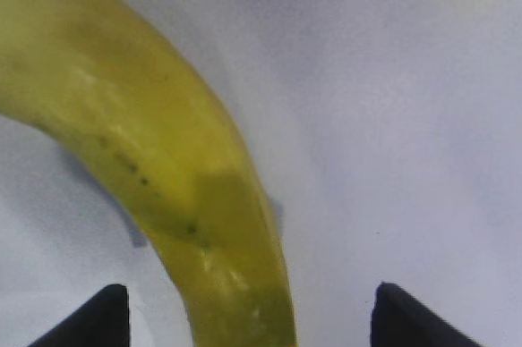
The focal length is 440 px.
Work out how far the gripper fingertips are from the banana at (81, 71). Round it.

The banana at (81, 71) is located 7 cm from the end effector's fingertips.

